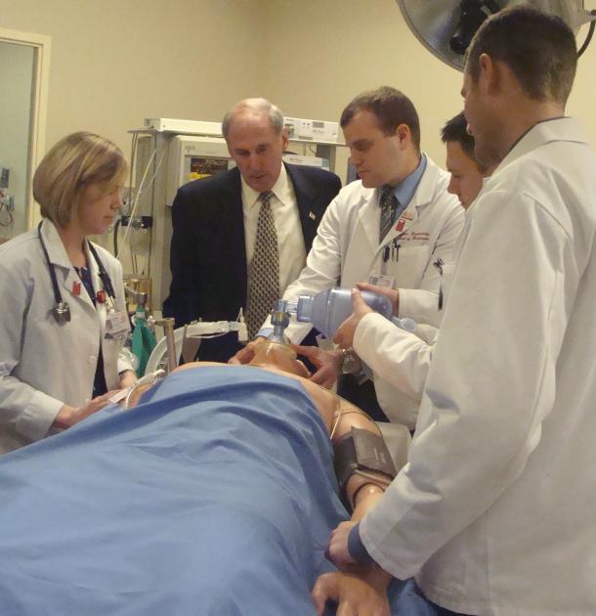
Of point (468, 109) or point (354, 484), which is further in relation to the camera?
point (354, 484)

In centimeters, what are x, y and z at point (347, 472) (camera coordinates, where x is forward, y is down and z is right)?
(174, 37, 11)

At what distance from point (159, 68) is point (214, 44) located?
48 centimetres

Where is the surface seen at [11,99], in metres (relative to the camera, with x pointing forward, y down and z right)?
(4.33, -1.17, -1.61)

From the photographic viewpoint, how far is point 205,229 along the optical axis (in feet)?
9.55

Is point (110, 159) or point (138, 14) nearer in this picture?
point (110, 159)

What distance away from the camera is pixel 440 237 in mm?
2451

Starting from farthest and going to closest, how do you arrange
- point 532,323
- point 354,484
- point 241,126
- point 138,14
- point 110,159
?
point 138,14, point 241,126, point 110,159, point 354,484, point 532,323

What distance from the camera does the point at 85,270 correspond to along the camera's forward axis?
2.19 metres

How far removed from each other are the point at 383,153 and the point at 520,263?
1.40 metres

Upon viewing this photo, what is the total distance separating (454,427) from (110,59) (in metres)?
4.14

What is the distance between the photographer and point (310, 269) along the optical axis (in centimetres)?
265

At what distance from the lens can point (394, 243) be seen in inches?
96.8

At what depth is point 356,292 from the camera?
6.56 ft

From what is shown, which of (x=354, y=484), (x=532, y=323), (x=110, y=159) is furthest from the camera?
(x=110, y=159)

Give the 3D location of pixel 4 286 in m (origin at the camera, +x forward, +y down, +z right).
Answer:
(1.97, -0.05, -0.75)

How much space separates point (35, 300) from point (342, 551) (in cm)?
113

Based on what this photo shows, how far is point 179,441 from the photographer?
4.77 ft

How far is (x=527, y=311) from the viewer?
1.07m

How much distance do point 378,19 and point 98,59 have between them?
170 cm

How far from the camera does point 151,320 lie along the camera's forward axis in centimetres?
245

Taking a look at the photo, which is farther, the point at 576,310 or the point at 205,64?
the point at 205,64

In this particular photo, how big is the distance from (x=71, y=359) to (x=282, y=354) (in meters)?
0.59
